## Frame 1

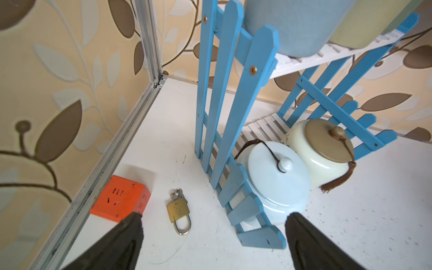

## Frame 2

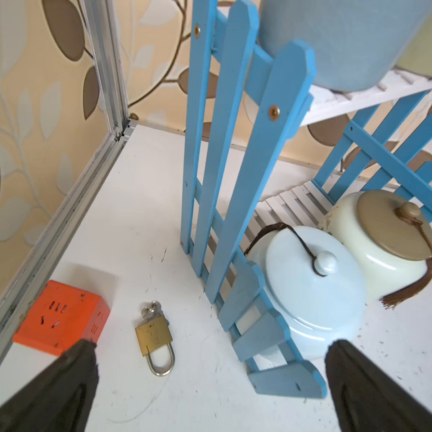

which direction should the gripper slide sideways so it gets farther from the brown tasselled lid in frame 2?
left

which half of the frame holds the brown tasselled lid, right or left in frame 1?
right

